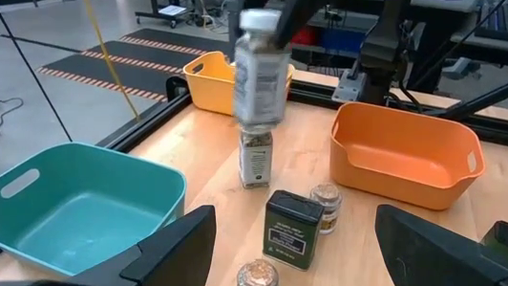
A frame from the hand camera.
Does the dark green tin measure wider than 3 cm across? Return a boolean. true
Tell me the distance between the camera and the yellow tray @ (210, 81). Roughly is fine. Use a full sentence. The depth of the yellow tray @ (210, 81) is 58 cm.
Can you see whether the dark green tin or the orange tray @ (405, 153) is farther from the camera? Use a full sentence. When the dark green tin and the orange tray @ (405, 153) are compared by camera distance, the farther is the orange tray.
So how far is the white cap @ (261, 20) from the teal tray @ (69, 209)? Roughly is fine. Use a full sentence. The teal tray @ (69, 209) lies at a distance from the white cap of about 35 cm.
